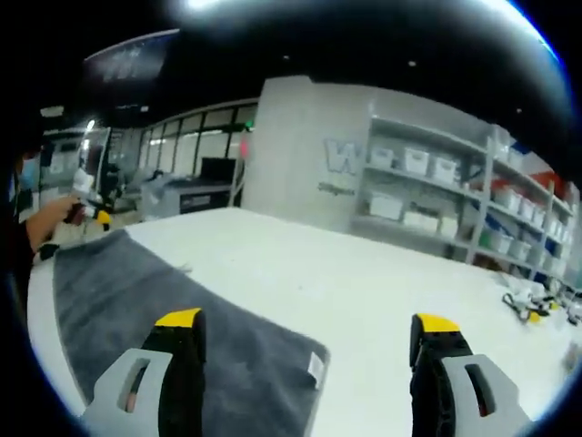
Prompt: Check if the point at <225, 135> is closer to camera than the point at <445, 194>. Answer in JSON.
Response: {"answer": false}

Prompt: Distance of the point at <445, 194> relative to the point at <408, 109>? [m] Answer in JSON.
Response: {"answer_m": 1.29}

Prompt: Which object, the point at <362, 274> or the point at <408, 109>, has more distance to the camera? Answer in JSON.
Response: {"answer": "point at <408, 109>"}

